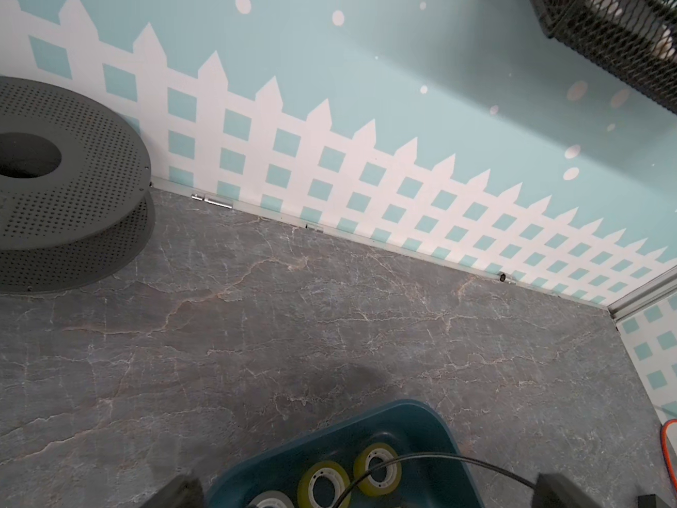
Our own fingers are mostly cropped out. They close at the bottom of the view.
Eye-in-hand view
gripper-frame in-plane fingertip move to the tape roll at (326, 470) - 35 mm to the left, then 197 mm down
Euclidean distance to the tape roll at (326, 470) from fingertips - 260 mm
